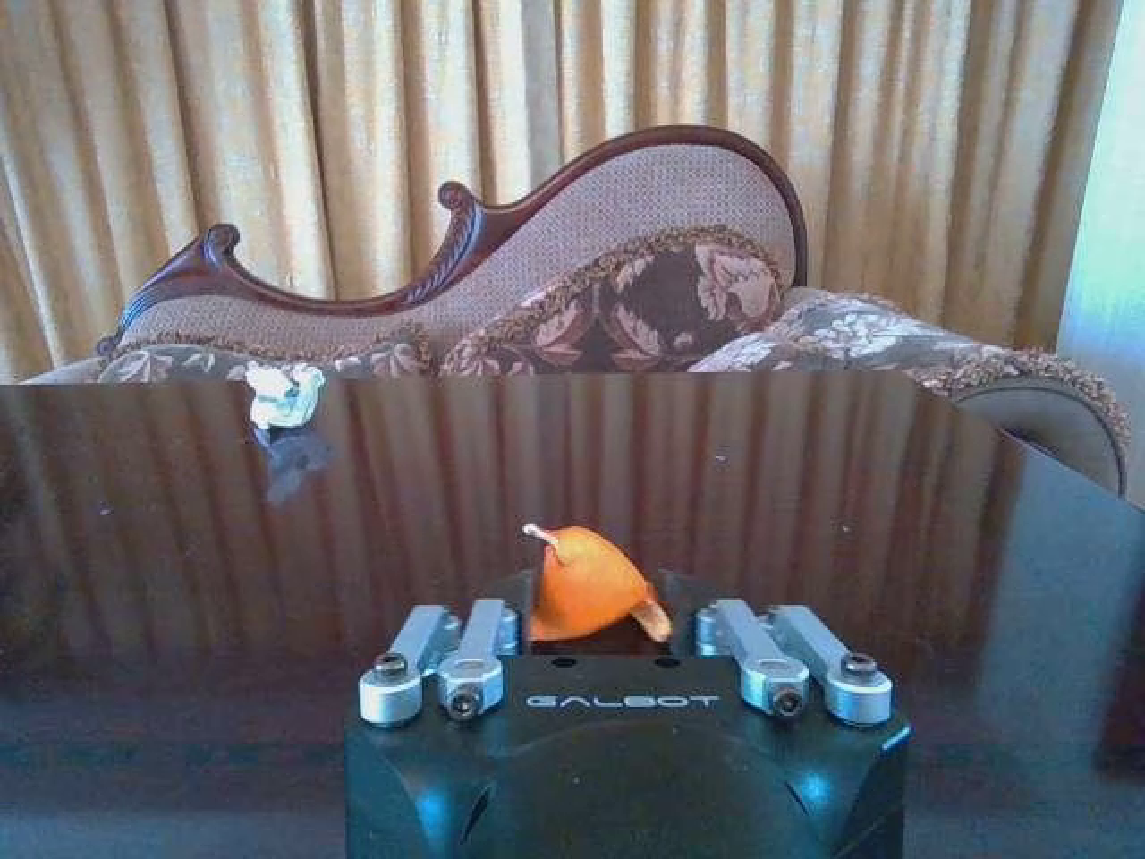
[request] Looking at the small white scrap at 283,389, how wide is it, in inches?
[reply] 1.4 inches
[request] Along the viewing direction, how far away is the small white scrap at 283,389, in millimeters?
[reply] 403 millimeters
